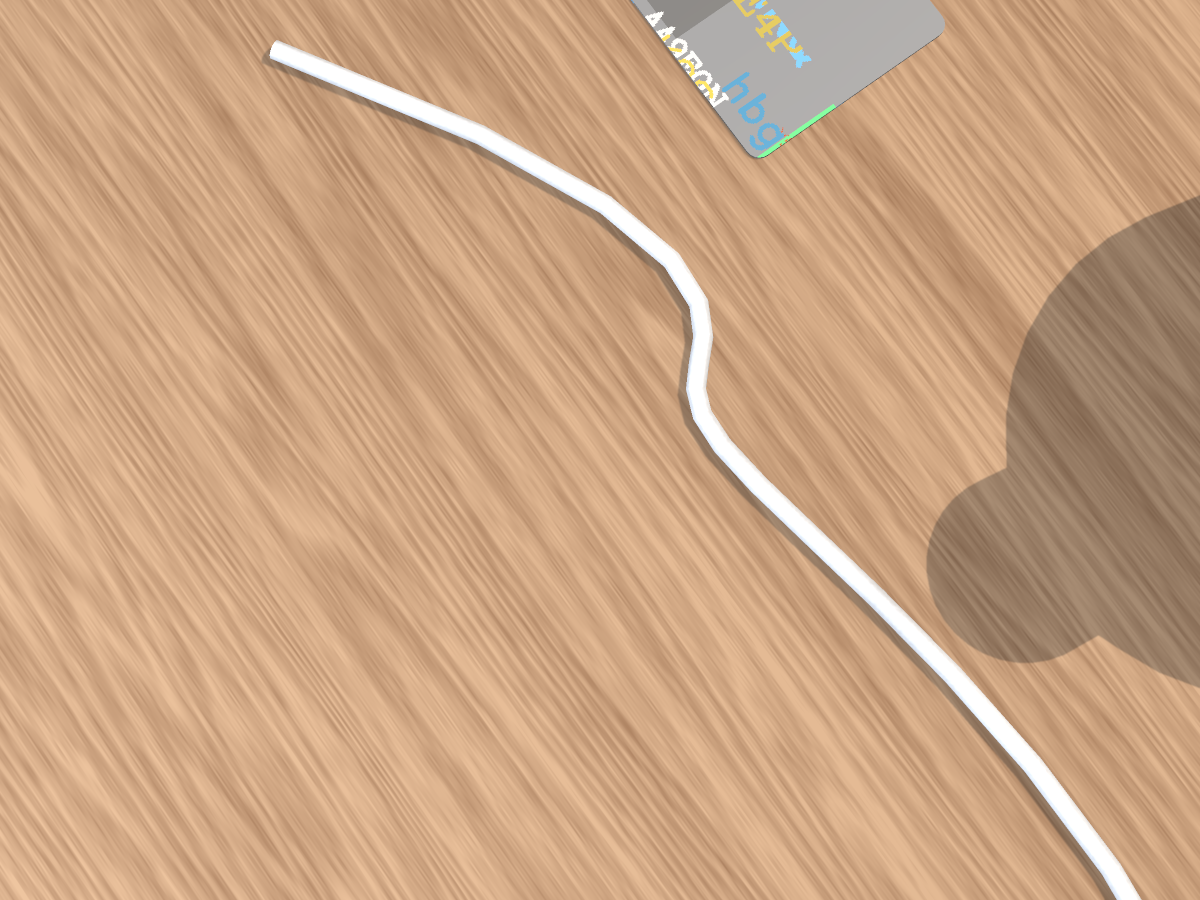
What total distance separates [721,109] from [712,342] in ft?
0.174

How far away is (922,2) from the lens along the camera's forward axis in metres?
0.402

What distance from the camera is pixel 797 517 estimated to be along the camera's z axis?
1.247 feet

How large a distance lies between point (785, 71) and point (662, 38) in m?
0.028

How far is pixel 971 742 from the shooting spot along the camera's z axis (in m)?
0.377

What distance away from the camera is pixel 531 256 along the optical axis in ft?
1.290

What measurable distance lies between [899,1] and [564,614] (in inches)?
6.12

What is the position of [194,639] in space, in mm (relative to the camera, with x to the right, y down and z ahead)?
(-86, 40, 380)

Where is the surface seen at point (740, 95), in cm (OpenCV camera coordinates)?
(3.1, -7.8, 39.8)

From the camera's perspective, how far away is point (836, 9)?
401mm

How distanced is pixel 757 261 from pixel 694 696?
0.095 metres

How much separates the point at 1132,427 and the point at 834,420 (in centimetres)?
6.4

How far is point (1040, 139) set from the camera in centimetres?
39.8

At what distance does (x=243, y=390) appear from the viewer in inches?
15.29

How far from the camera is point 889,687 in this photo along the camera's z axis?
0.379 metres

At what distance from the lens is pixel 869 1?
0.402m

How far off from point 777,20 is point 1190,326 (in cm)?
11.3

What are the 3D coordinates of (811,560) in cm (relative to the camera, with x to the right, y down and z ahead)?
(4.5, 2.3, 38.3)
